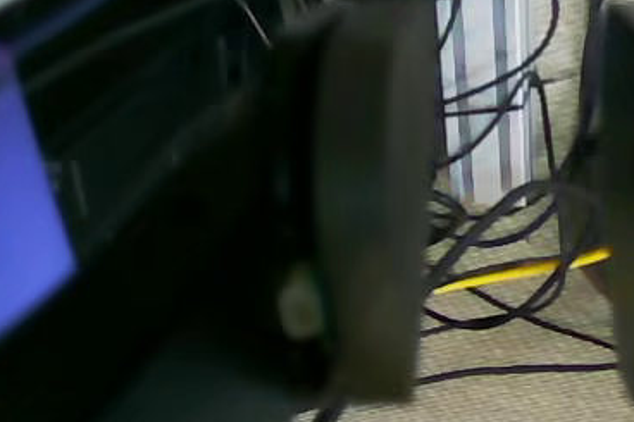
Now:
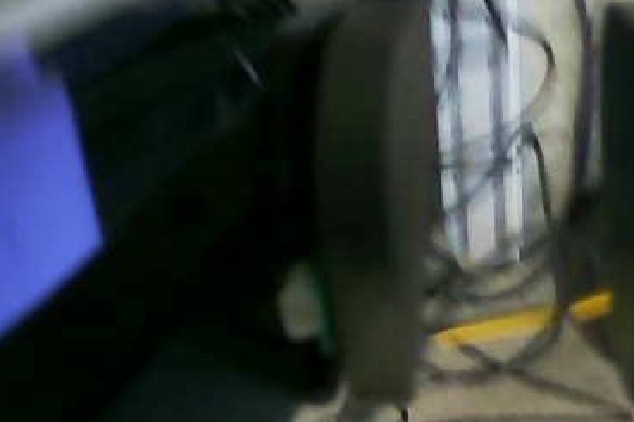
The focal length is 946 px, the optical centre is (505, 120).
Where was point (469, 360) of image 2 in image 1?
[475, 305]
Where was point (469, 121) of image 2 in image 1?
[473, 64]
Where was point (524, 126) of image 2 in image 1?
[528, 70]
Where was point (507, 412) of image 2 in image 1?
[512, 359]
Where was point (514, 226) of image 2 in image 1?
[519, 170]
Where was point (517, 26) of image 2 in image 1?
out of view
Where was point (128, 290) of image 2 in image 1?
on the gripper
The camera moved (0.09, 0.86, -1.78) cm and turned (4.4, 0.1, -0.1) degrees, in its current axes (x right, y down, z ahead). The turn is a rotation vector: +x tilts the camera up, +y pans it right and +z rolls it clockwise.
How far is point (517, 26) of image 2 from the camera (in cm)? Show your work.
In image 1: out of view, so can't triangulate
Depth by eye ≈ 69.5 cm
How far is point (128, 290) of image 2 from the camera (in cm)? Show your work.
In image 1: it moves with the camera, so can't triangulate
Depth by eye ≈ 7.6 cm
